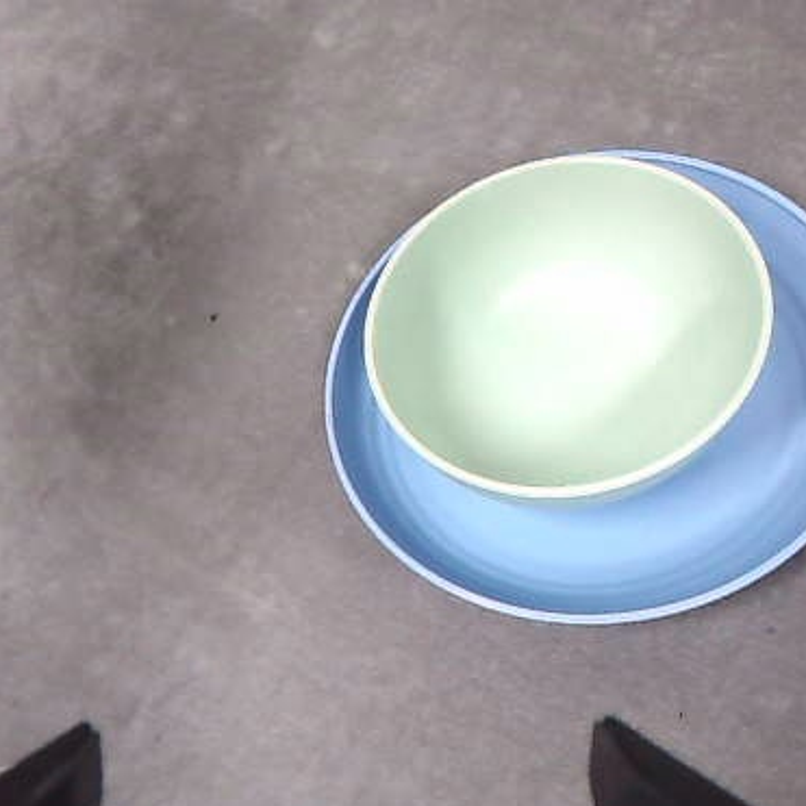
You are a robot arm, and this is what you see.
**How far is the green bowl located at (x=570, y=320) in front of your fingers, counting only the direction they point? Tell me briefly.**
30.0 cm from the fingertips.

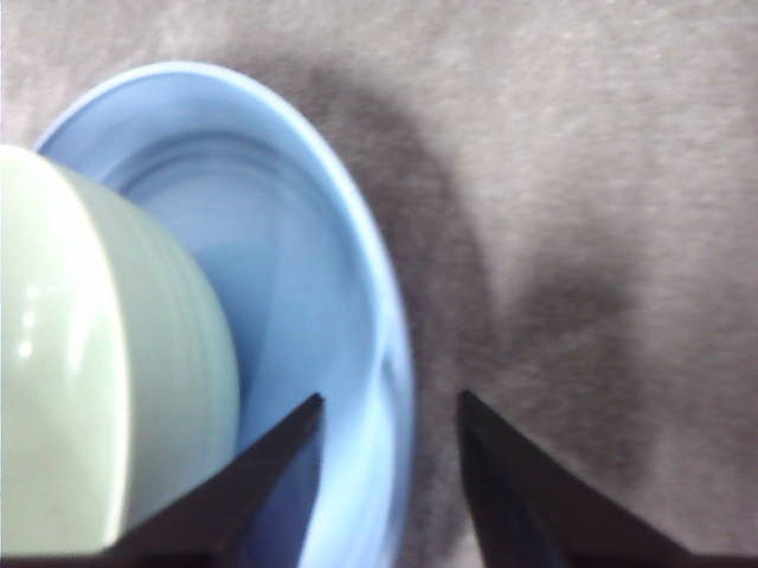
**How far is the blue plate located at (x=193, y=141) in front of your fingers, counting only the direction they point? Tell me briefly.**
7.8 cm from the fingertips.

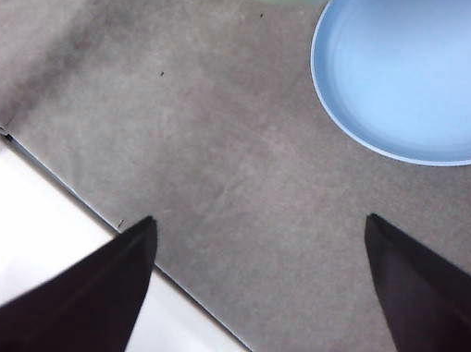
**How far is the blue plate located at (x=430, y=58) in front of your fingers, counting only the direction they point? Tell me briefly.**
23.9 cm from the fingertips.

